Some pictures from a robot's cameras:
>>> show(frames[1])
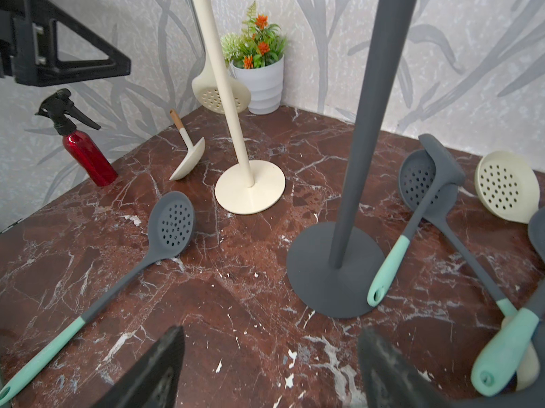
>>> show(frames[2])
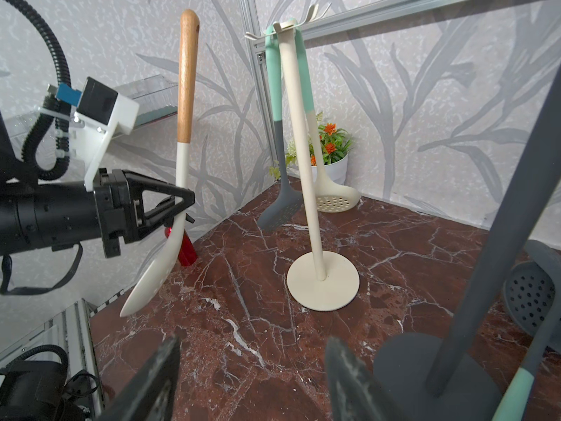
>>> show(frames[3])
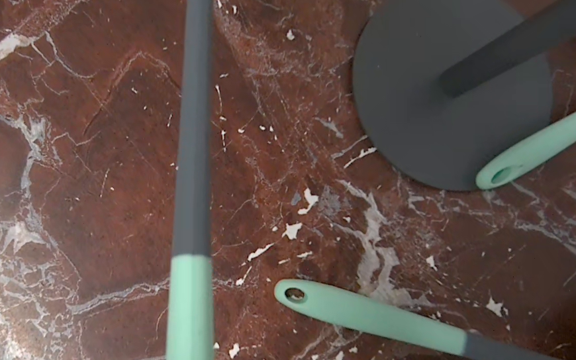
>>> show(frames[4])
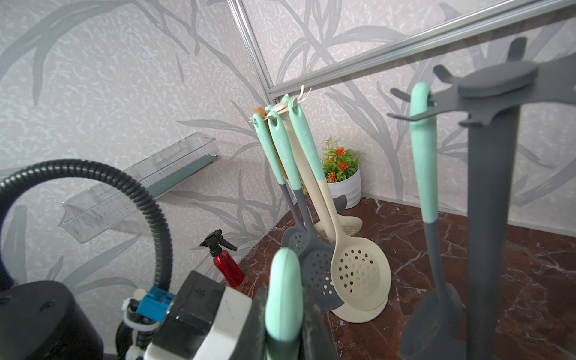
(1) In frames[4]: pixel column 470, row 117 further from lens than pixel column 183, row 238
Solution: No
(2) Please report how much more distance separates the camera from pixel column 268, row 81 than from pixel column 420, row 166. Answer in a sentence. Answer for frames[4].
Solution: The extra depth of pixel column 268, row 81 over pixel column 420, row 166 is 598 mm.
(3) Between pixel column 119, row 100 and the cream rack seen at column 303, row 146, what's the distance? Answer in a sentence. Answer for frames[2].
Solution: From pixel column 119, row 100 to the cream rack seen at column 303, row 146 it is 229 mm.
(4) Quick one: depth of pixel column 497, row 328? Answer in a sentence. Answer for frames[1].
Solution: Pixel column 497, row 328 has a depth from the camera of 266 mm.
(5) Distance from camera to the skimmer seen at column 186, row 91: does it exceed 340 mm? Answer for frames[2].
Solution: No
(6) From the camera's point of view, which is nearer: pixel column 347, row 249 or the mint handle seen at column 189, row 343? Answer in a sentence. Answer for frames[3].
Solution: The nearer to the camera, of pixel column 347, row 249 and the mint handle seen at column 189, row 343, is the mint handle seen at column 189, row 343.
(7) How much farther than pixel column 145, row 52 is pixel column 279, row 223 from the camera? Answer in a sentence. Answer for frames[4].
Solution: With pixel column 145, row 52 set to zero depth, pixel column 279, row 223 sits at 227 mm.
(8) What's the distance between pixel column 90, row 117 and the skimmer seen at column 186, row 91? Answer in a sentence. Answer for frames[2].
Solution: From pixel column 90, row 117 to the skimmer seen at column 186, row 91 it is 97 mm.
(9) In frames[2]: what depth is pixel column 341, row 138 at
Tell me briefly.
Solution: Pixel column 341, row 138 is at a depth of 603 mm.
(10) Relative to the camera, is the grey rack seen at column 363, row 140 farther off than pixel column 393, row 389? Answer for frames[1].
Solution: Yes
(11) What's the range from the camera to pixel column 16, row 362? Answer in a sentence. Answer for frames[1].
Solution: The estimated depth of pixel column 16, row 362 from the camera is 296 mm.
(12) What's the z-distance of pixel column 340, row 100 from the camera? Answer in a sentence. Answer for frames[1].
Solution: From the look of it, pixel column 340, row 100 is 584 mm from the camera.
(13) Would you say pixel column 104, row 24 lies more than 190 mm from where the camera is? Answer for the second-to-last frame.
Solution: Yes
